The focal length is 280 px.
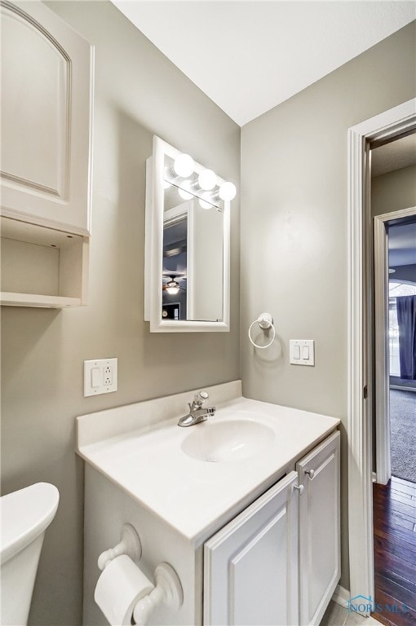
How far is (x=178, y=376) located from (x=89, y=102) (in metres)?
1.04

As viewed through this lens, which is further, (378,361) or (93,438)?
(378,361)

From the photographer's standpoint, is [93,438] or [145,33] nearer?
[93,438]

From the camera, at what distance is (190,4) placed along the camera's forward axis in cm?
107

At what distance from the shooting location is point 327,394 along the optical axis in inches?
51.9

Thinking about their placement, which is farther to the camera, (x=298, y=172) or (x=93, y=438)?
(x=298, y=172)

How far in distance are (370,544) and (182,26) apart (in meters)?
2.36

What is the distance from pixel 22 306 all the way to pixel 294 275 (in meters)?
1.20

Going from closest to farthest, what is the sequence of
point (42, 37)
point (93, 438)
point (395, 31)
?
point (42, 37) < point (93, 438) < point (395, 31)

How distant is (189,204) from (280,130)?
0.73 metres

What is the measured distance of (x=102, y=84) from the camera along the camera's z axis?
1045 millimetres

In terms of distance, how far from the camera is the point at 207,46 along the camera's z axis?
4.04ft

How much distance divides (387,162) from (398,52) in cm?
114

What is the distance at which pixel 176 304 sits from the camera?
4.01 feet

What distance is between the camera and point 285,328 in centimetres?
147

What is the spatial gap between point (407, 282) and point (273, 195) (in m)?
4.67

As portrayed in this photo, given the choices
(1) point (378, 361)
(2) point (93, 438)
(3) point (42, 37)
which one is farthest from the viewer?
(1) point (378, 361)

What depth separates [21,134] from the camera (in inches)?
25.6

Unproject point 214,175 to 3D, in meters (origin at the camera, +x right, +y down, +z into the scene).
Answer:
(0.03, -0.67, 1.35)

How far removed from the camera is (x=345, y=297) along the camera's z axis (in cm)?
128

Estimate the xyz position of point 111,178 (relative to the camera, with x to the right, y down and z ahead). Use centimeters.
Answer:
(-37, -52, 106)

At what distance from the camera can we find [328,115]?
1.36 meters

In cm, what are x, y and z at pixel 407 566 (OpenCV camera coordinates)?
(104, 133, 144)
